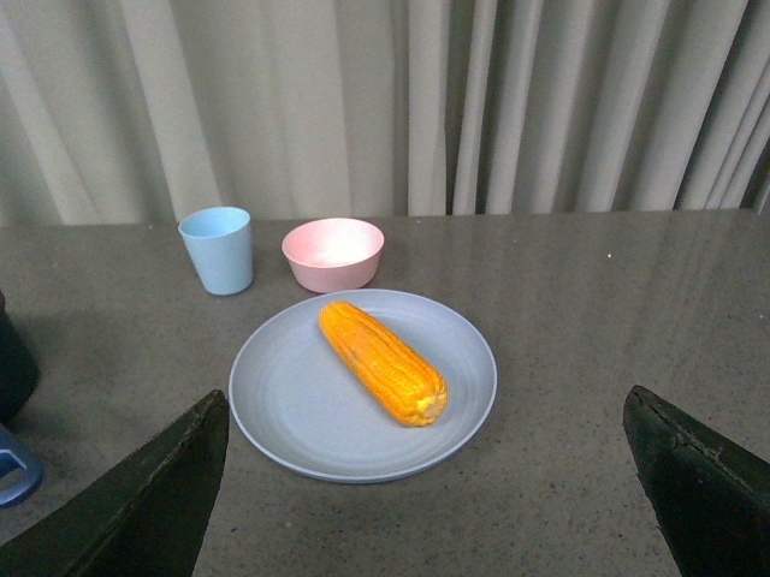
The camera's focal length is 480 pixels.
Can you estimate how wide the corn at column 394, row 373 actually is in centimetres? Number only. -> 5
Let me check the distance from the plate at column 303, row 409 to the corn at column 394, row 373. (Unit: centimetres) Number only. -> 9
